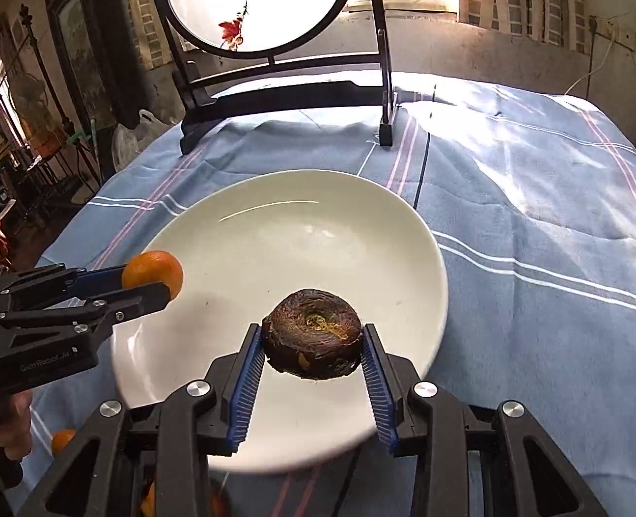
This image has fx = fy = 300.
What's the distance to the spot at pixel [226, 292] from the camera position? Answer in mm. Roughly 242 millimeters from the viewpoint.
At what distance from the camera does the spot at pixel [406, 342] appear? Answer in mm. Roughly 171 millimeters from the viewpoint.
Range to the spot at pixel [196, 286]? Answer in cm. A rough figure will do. Roughly 25 centimeters.
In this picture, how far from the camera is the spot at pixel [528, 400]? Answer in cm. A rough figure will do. Its depth is about 14 centimeters.
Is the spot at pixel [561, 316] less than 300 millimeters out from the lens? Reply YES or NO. YES.
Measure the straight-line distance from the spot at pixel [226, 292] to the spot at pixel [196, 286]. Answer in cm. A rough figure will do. Estimated: 3 centimeters.
